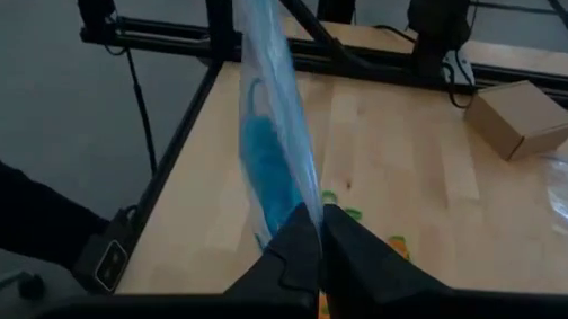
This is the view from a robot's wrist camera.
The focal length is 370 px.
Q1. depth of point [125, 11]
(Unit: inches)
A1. 83.3 in

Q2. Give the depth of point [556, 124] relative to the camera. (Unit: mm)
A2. 522 mm

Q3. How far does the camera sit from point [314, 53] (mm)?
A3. 673 mm

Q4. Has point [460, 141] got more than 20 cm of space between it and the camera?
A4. yep

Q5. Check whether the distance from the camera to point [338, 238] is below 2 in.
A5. nope

